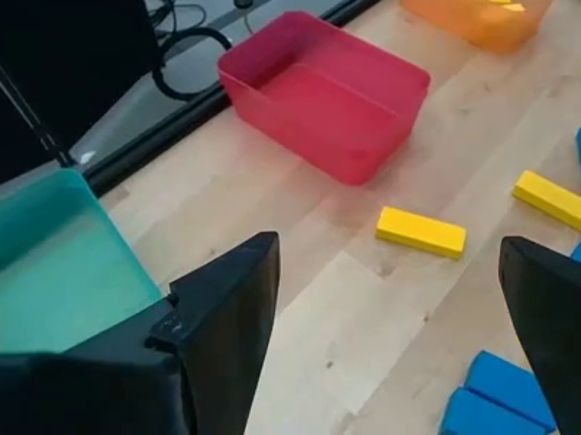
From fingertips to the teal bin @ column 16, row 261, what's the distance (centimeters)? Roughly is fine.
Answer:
Approximately 40cm.
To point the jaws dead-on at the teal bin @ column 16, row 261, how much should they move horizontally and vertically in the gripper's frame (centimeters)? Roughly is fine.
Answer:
Left: 29cm, down: 14cm.
